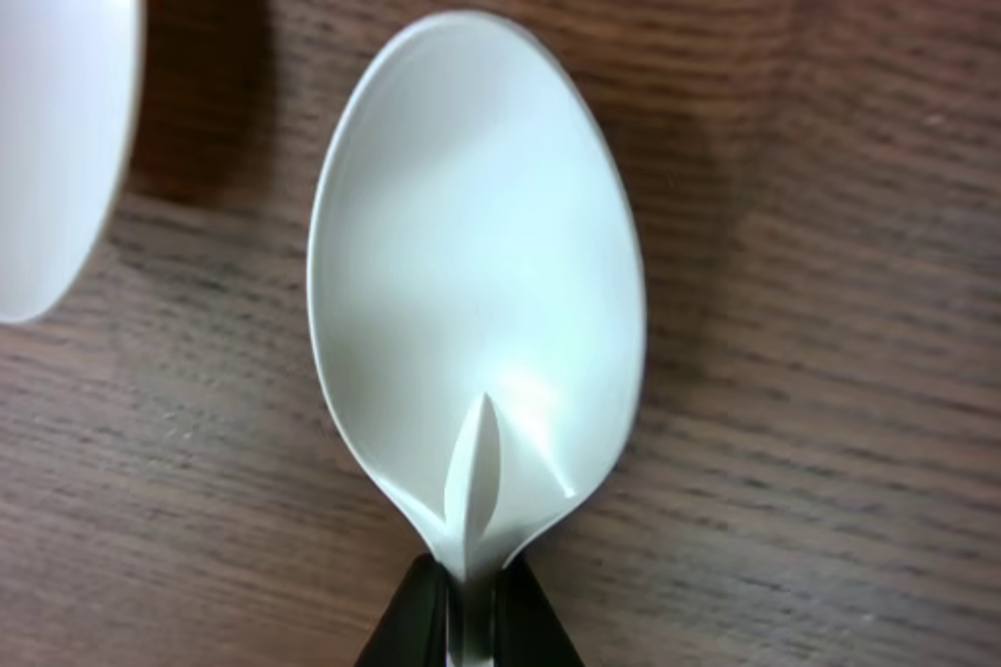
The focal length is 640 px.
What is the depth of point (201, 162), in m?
0.08
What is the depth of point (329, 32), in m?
0.07
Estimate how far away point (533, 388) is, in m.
0.08
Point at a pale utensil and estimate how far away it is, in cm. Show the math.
Position in the image: (472, 284)
Opposite edges: (390, 42), (551, 524)
Apparent size = sqrt((551 - 390)^2 + (524 - 42)^2) = 508 px
True size: about 5.9 cm
Depth = focal length * true size / apparent size = 640 * 5.9 / 508 = 7.4 cm
